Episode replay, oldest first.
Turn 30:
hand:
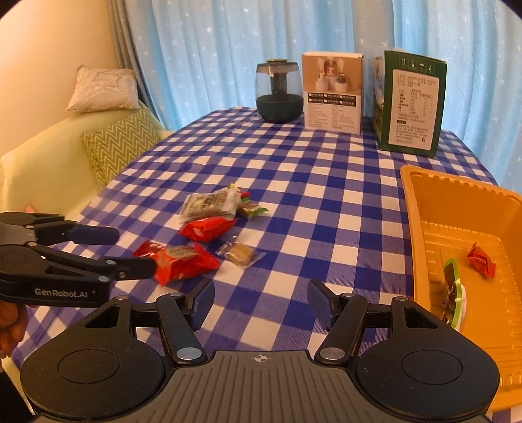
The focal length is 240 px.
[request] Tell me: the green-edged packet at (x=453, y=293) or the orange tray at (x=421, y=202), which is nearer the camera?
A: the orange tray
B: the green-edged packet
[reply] B
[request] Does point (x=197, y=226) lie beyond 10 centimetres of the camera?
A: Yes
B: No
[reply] A
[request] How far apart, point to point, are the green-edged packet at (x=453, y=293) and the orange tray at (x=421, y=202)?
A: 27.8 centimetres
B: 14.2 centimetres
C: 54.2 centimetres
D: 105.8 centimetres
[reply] B
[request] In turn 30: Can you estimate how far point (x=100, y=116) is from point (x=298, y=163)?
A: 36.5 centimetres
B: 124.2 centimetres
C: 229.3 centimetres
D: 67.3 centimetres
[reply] B
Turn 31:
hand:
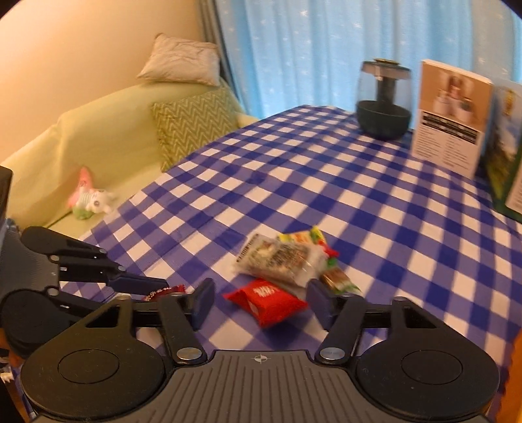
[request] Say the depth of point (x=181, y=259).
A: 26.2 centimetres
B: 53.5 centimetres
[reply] A
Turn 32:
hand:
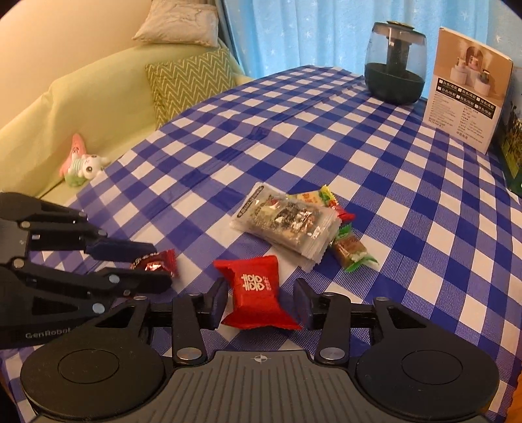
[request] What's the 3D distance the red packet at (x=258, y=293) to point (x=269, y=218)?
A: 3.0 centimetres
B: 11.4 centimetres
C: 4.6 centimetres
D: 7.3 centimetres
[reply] D
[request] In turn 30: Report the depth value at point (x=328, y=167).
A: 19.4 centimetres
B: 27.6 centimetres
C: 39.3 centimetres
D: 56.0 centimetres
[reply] C
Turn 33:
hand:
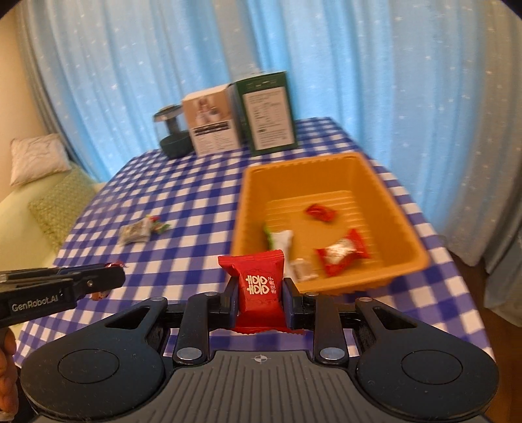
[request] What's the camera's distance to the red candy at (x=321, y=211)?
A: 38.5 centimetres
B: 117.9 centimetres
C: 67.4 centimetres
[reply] A
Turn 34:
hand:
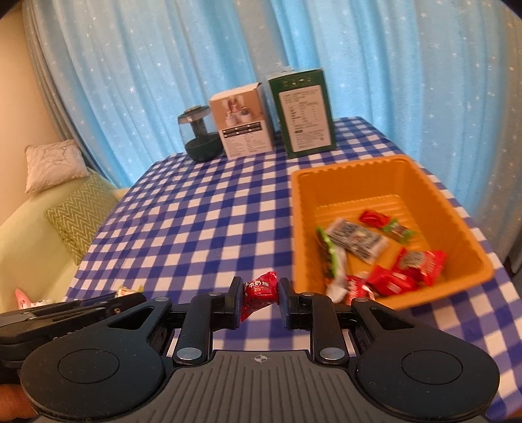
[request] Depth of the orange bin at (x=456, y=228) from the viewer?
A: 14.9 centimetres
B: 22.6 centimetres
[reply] B
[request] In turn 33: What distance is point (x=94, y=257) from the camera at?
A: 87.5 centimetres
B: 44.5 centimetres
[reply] B
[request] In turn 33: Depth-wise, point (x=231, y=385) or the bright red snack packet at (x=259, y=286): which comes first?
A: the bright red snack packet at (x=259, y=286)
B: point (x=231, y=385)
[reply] B
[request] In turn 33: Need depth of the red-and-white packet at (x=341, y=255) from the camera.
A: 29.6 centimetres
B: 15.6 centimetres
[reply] A
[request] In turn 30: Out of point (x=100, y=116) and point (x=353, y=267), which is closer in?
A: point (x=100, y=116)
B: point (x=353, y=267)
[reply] B
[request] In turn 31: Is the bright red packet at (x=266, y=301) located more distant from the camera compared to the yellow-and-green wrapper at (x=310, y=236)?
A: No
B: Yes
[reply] A
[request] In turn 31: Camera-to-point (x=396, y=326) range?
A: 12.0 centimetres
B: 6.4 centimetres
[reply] B
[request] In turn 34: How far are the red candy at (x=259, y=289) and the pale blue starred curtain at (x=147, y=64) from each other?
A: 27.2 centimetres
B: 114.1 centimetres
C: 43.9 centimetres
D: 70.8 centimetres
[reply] B
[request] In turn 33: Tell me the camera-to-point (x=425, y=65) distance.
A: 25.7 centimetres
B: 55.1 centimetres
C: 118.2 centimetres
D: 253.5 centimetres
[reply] B
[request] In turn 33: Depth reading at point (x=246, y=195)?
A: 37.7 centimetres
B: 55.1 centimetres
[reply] A
